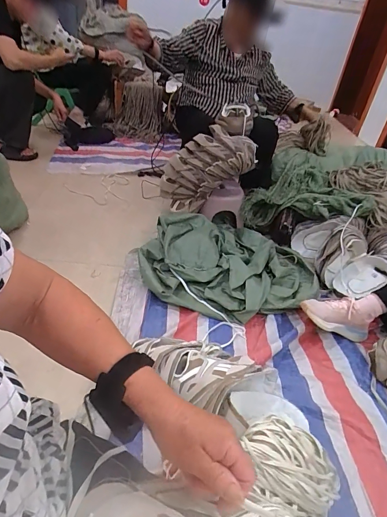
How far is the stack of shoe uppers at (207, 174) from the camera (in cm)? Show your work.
Endpoints: (164, 198), (244, 136)
True size ~ 41.7 cm
Size in the image = sqrt((244 - 164)**2 + (198 - 136)**2) = 101 px
Focal length ~ 330 px
Depth = focal length * true size / size in the image = 330 * 41.7 / 101 = 136.2 cm
